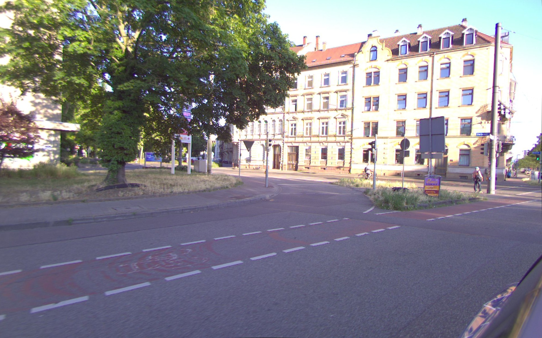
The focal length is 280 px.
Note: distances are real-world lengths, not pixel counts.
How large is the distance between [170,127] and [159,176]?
314 cm

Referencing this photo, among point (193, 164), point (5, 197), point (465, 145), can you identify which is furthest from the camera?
point (465, 145)

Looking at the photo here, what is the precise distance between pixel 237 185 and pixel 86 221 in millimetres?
9687

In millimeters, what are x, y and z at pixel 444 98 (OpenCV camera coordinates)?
(23888, -8808, 37877)

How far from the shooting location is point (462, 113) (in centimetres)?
3313

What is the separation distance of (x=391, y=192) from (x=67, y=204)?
11.7 meters

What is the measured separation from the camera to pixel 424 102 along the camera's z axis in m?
35.4

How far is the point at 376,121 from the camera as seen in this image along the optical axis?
38.9 m

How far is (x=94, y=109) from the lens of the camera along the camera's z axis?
15.1 m

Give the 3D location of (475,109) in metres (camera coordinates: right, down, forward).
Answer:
(24.09, -6.28, 32.48)

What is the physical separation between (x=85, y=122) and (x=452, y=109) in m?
37.3

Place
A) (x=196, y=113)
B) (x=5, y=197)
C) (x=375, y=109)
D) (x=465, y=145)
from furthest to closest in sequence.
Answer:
(x=375, y=109) → (x=465, y=145) → (x=196, y=113) → (x=5, y=197)

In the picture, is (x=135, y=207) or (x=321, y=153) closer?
(x=135, y=207)

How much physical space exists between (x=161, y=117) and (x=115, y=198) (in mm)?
8199

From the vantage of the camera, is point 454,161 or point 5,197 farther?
point 454,161

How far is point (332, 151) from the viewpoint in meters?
41.3

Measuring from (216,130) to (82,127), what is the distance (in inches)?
290

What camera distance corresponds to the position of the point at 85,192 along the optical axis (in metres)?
10.0

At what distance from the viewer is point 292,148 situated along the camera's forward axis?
46.6 m

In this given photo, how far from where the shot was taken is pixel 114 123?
10964 mm

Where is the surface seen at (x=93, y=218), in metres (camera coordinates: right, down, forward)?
(-4.60, 1.36, 7.41)

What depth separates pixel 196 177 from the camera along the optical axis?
62.8 feet

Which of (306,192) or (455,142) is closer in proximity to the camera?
(306,192)
